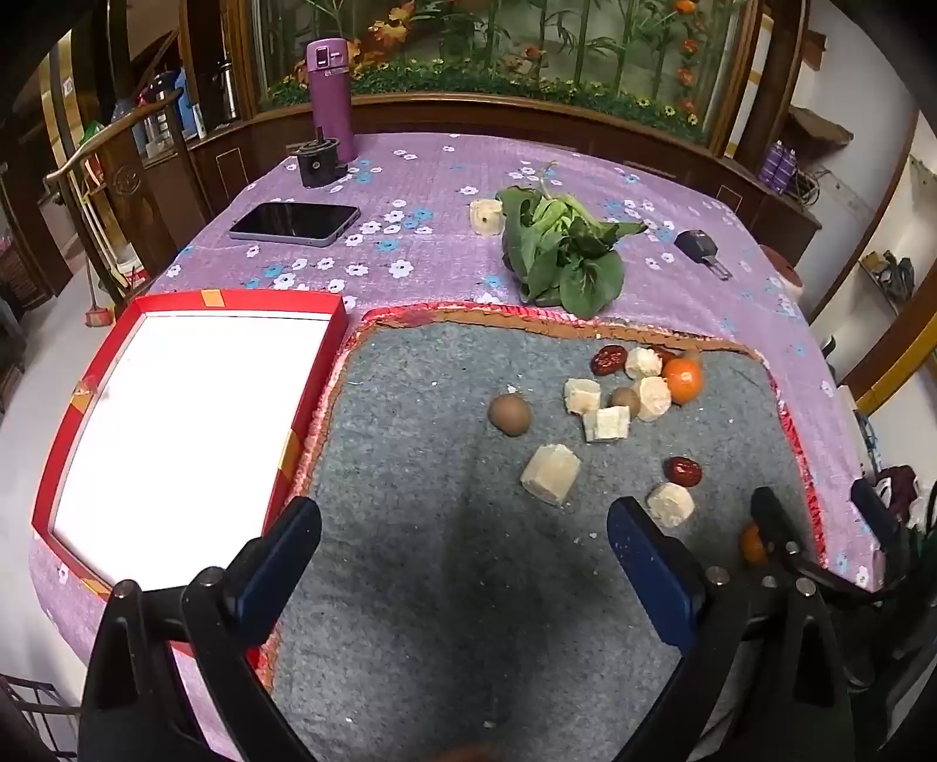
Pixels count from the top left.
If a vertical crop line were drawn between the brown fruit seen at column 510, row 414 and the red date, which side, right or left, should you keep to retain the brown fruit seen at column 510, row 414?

left

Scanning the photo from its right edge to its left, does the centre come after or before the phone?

before

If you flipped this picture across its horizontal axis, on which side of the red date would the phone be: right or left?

left

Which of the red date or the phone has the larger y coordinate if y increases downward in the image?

the red date

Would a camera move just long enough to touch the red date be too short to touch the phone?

yes

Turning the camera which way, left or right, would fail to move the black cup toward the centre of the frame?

right

